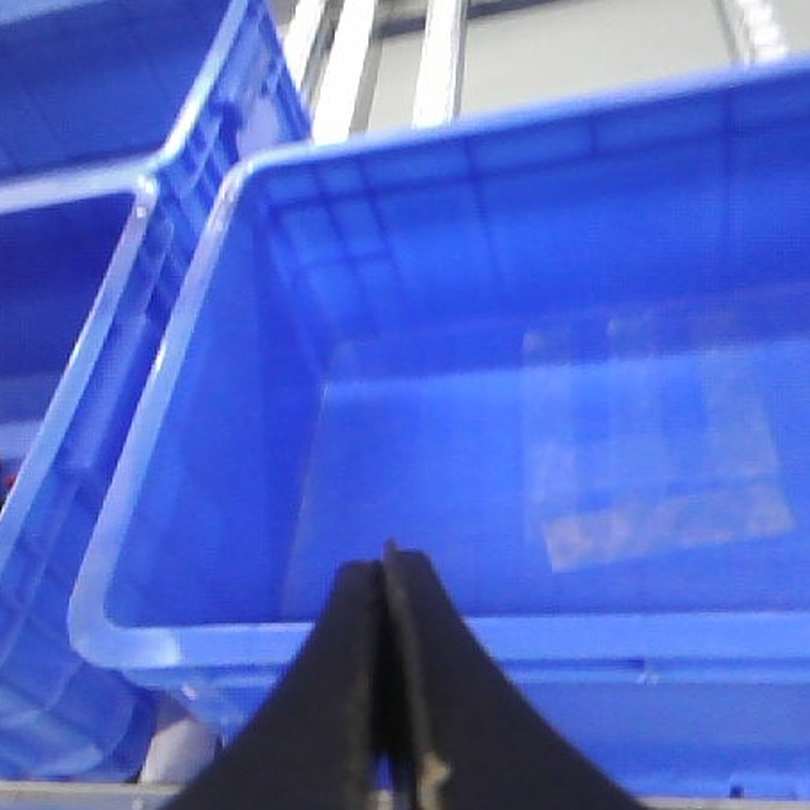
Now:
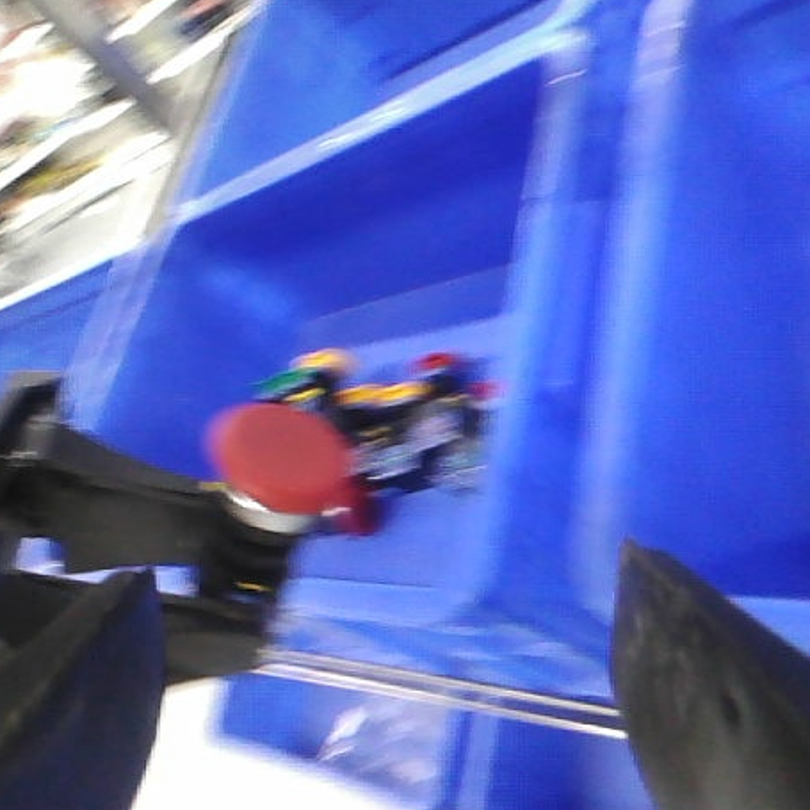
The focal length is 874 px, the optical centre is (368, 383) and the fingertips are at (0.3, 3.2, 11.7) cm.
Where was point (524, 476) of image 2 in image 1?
[27, 541]
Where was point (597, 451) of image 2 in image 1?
[103, 515]
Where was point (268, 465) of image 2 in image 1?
out of view
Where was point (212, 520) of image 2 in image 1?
out of view
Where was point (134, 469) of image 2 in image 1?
out of view
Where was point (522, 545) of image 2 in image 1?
[14, 609]
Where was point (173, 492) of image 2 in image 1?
out of view
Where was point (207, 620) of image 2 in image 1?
out of view
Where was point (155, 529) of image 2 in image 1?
out of view
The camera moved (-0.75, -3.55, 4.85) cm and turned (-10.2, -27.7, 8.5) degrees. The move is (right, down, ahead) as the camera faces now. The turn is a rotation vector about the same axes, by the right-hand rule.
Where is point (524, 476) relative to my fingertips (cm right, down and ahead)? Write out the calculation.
In image 1: (27, 541)
Lens distortion: small
With the camera's turn undone = (27, 541) rotated by (10.2, 27.7, -8.5) degrees = (481, 391)
Parallax in y = 391 - 476 = -85 px
Pixels from centre = 391 - 383 = 8 px
Depth = (focal length * move down - pixels from centre * move ahead) / parallax = (874 * (-3.55) - 8 * 4.85) / (-85) = (-3102.7 - 38.8) / (-85) = -3141.5 / (-85) = 37.0 cm
Right of the camera = (x - centre x) * depth / focal length = (524 - 368) * 37.0 / 874 = 6.6 cm
Down from the camera = (y - centre y) * depth / focal length = (476 - 383) * 37.0 / 874 = 3.9 cm
From the fingertips = (right, down, depth) - fingertips = (6.6, 3.9, 37.0) - (0.3, 3.2, 11.7) = (6.3, 0.7, 25.3) cm
Would the fingertips close on that exact spot? no
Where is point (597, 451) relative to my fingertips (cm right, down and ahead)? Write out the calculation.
In image 1: (103, 515)
Lens distortion: small
With the camera's turn undone = (103, 515) rotated by (10.2, 27.7, -8.5) degrees = (546, 360)
Parallax in y = 360 - 451 = -91 px
Pixels from centre = 360 - 383 = -23 px
Depth = (focal length * move down - pixels from centre * move ahead) / parallax = (874 * (-3.55) - (-23) * 4.85) / (-91) = (-3102.7 - (-111.55)) / (-91) = -2991.15 / (-91) = 32.9 cm
Right of the camera = (x - centre x) * depth / focal length = (597 - 368) * 32.9 / 874 = 8.6 cm
Down from the camera = (y - centre y) * depth / focal length = (451 - 383) * 32.9 / 874 = 2.6 cm
From the fingertips = (right, down, depth) - fingertips = (8.6, 2.6, 32.9) - (0.3, 3.2, 11.7) = (8.3, -0.6, 21.2) cm
Would the fingertips close on that exact spot? no
